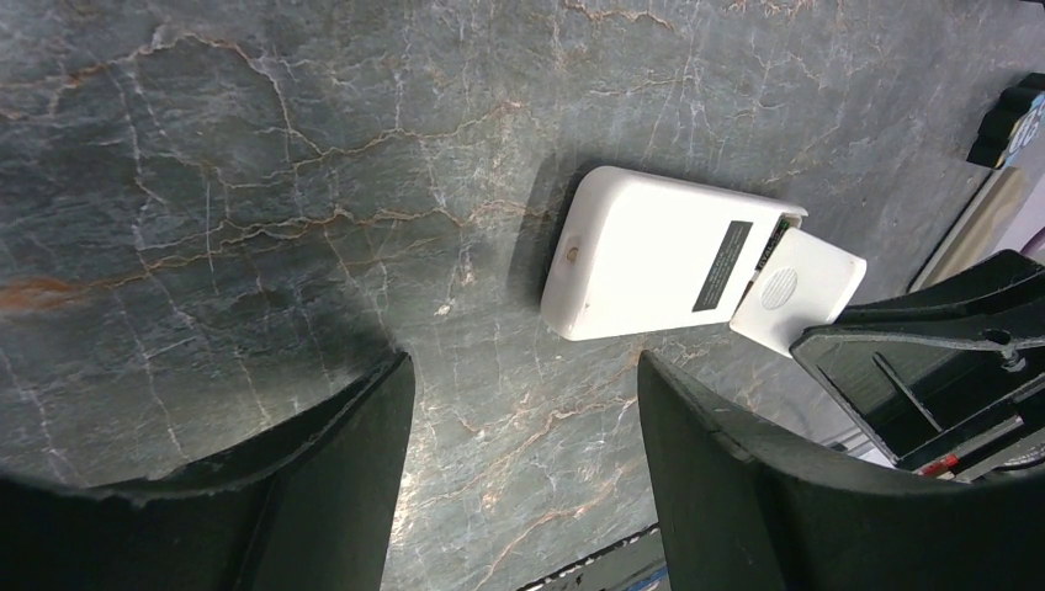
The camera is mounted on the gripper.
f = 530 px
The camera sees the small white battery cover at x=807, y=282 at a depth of 0.21 m.
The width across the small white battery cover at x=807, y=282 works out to 0.03 m.
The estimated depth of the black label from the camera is 0.19 m.
